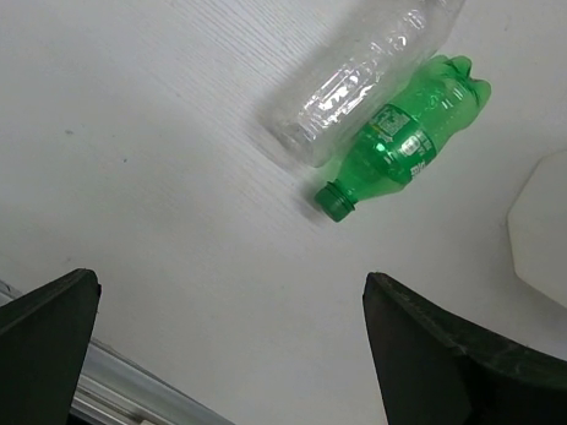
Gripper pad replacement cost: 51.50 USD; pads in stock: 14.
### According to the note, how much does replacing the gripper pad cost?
Replacing the gripper pad costs 51.50 USD.

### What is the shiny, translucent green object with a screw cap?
It is a green plastic bottle.

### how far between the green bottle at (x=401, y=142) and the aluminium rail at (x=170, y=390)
295 millimetres.

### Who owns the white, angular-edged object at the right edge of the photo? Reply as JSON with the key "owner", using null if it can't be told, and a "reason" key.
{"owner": null, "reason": "The photo doesn't show who owns it."}

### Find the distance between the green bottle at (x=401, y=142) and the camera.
375 millimetres.

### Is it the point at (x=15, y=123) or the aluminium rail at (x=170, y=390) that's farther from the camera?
The aluminium rail at (x=170, y=390).

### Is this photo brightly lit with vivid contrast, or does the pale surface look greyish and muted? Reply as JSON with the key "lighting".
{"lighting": "greyish and muted"}

